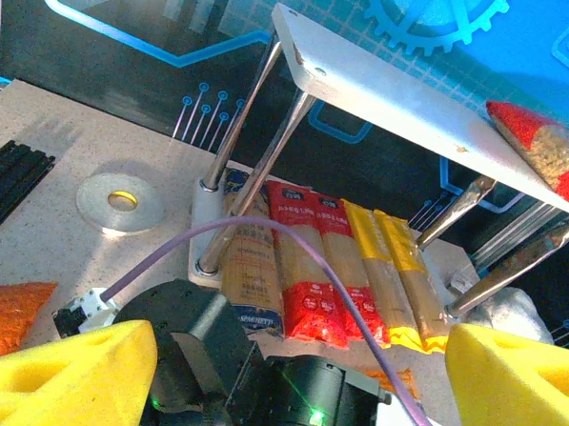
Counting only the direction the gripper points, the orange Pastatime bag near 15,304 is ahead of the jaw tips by 19.2 centimetres.
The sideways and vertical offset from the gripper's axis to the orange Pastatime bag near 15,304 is 26.6 centimetres left and 16.5 centimetres down.
